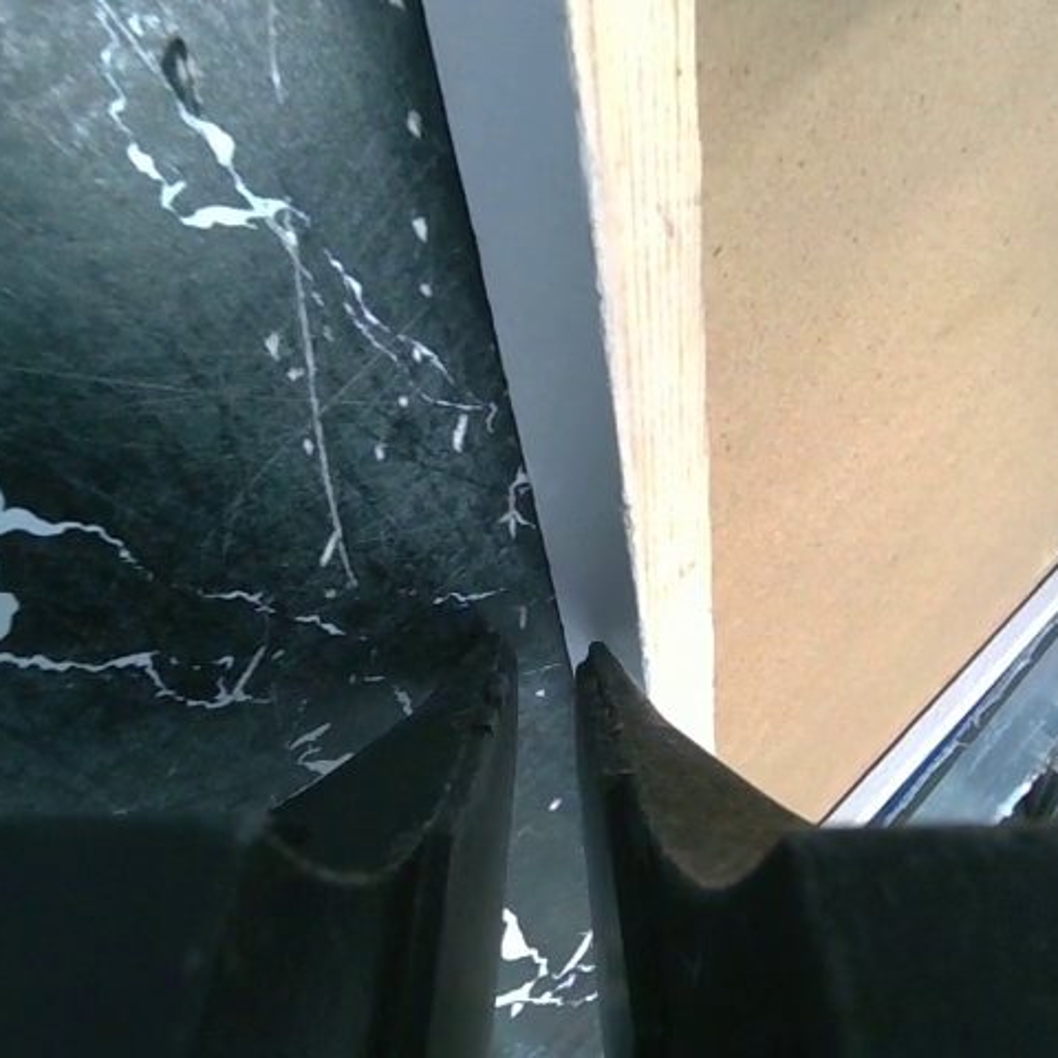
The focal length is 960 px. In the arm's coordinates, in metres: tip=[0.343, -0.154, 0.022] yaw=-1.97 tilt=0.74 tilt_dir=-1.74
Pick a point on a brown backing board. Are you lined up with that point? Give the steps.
Brown backing board: at (1008, 170)
Spot straight below the gripper: (519, 635)
Offset right in the image ≈ 0.114 m
Offset up in the image ≈ 0.048 m
Image right, in the arm's axes = (cos(yaw), sin(yaw)) = (cos(-1.97), sin(-1.97)) = (-0.389, -0.921)
Image up, in the arm's axes = (-sin(yaw), cos(yaw)) = (0.921, -0.389)
Move = offset right * image right + offset up * image up = 0.114 * (-0.389, -0.921) + 0.048 * (0.921, -0.389) = (0.000, -0.124) m
Target = tip + move = (0.343, -0.154) + (0.000, -0.124) = (0.343, -0.278) m
Distance to move = sqrt(0.000^2 + (-0.124)^2) = 0.124 m
Lined up (within 0.02 m)? 0.124 >= 0.02, so no
